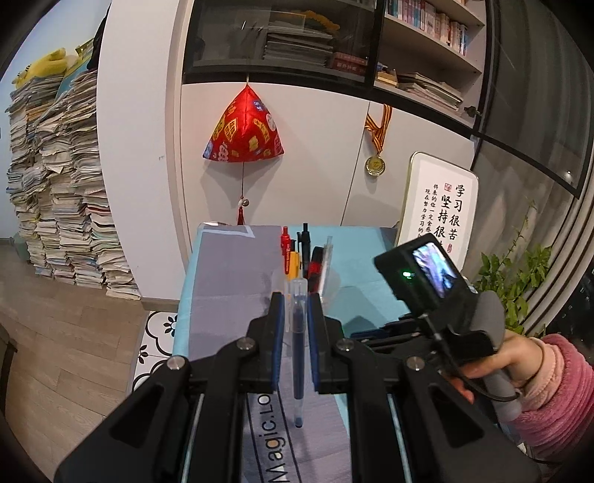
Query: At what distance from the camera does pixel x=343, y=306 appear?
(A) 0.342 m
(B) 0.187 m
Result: A
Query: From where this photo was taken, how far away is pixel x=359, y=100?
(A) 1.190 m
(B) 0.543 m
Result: B
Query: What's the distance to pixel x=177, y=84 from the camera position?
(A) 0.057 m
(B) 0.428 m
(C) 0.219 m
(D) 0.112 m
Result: B
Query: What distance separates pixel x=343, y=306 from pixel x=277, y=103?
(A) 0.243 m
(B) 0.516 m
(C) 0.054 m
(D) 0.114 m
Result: B
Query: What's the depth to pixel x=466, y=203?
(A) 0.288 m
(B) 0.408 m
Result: B
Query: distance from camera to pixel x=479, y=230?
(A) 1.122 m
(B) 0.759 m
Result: B
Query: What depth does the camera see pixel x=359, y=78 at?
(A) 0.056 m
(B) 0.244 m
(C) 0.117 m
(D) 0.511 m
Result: D
